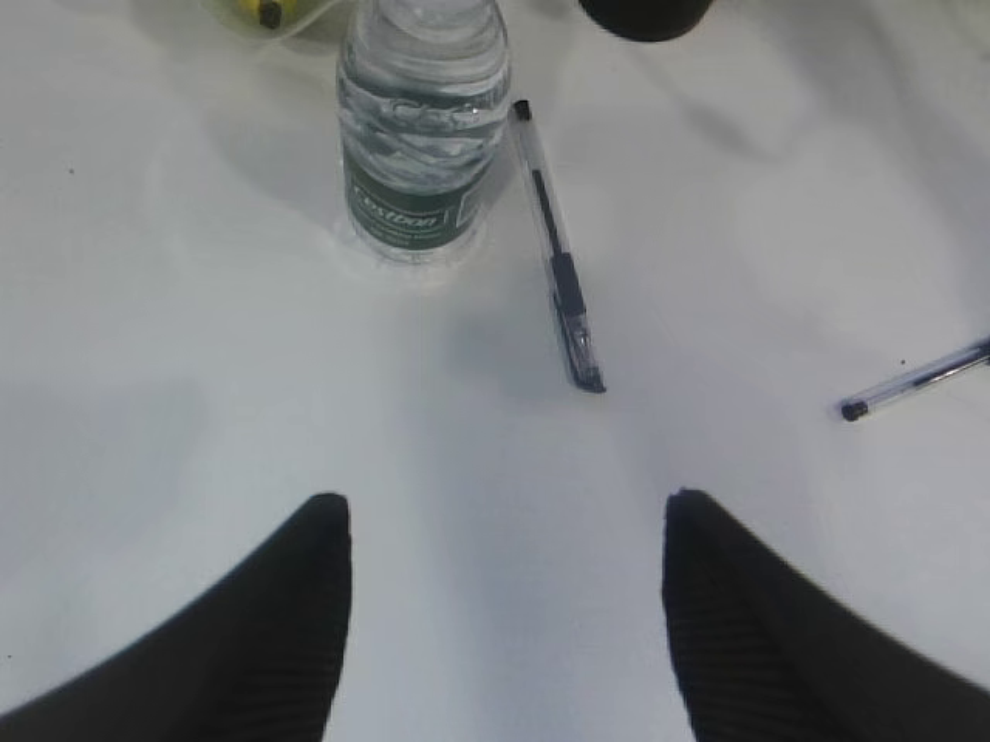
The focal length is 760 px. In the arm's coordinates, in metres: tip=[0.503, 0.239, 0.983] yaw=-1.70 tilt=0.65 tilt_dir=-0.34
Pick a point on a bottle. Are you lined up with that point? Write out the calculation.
Bottle: pixel (424, 62)
Where the gripper would land if it went straight down: (420, 552)
Offset right in the image ≈ -0.012 m
Offset up in the image ≈ 0.143 m
Image right, in the arm's axes = (cos(yaw), sin(yaw)) = (cos(-1.70), sin(-1.70)) = (-0.129, -0.992)
Image up, in the arm's axes = (-sin(yaw), cos(yaw)) = (0.992, -0.129)
Move = offset right * image right + offset up * image up = -0.012 * (-0.129, -0.992) + 0.143 * (0.992, -0.129) = (0.143, -0.007) m
Goal = tip + move = (0.503, 0.239) + (0.143, -0.007) = (0.646, 0.232) m
Distance to move = sqrt(0.143^2 + (-0.007)^2) = 0.143 m
Lined up (within 0.02 m)? 0.143 >= 0.02, so no
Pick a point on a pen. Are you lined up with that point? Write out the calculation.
Pen: pixel (568, 302)
Where the gripper would land if it went straight down: (420, 552)
Offset right in the image ≈ 0.064 m
Offset up in the image ≈ 0.113 m
Image right, in the arm's axes = (cos(yaw), sin(yaw)) = (cos(-1.70), sin(-1.70)) = (-0.129, -0.992)
Image up, in the arm's axes = (-sin(yaw), cos(yaw)) = (0.992, -0.129)
Move = offset right * image right + offset up * image up = 0.064 * (-0.129, -0.992) + 0.113 * (0.992, -0.129) = (0.104, -0.078) m
Goal = tip + move = (0.503, 0.239) + (0.104, -0.078) = (0.607, 0.161) m
Distance to move = sqrt(0.104^2 + (-0.078)^2) = 0.130 m
Lined up (within 0.02 m)? 0.130 >= 0.02, so no
